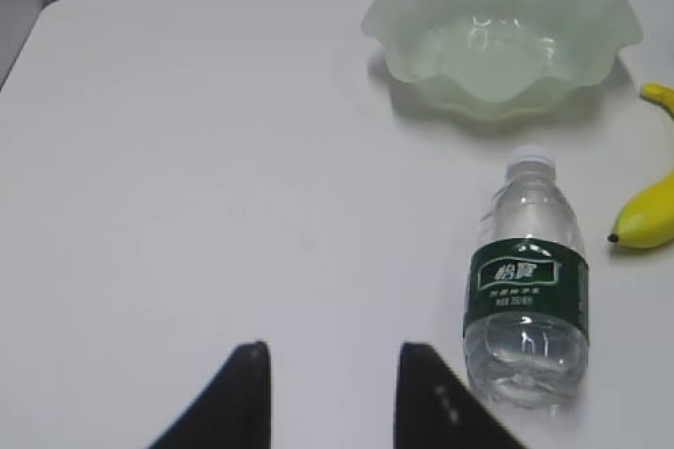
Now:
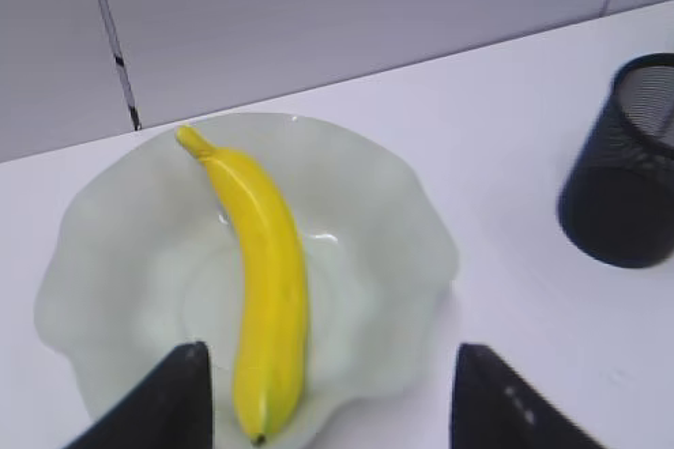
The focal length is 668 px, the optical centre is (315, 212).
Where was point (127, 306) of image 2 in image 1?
[408, 49]
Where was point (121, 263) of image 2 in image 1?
[409, 24]
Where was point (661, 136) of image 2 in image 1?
out of view
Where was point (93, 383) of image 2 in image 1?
[392, 56]
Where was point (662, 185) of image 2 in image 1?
out of view
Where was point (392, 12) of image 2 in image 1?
out of view
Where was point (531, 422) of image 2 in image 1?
on the gripper
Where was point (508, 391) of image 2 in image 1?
on the gripper
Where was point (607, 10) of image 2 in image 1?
out of view
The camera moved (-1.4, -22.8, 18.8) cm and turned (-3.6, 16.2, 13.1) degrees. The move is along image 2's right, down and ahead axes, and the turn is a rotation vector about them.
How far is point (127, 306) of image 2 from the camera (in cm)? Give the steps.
Match in image 1: (408, 49)
Lens distortion: small
Without the rotation = (408, 49) rotated by (3.6, -16.2, -13.1) degrees = (174, 7)
Parallax in y = 7 - 306 = -299 px
Pixels from centre = 7 - 212 = -205 px
Depth = (focal length · move down - pixels from centre · move ahead) / parallax = (668 · (-22.8) - (-205) · 18.8) / (-299) = (-15230.4 - (-3854)) / (-299) = -11376.4 / (-299) = 38.0 cm
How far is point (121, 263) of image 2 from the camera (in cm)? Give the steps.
Match in image 1: (409, 24)
Lens distortion: small
Without the rotation = (409, 24) rotated by (3.6, -16.2, -13.1) degrees = (169, -19)
Parallax in y = -19 - 263 = -282 px
Pixels from centre = -19 - 212 = -231 px
Depth = (focal length · move down - pixels from centre · move ahead) / parallax = (668 · (-22.8) - (-231) · 18.8) / (-282) = (-15230.4 - (-4342.8)) / (-282) = -10887.6 / (-282) = 38.6 cm
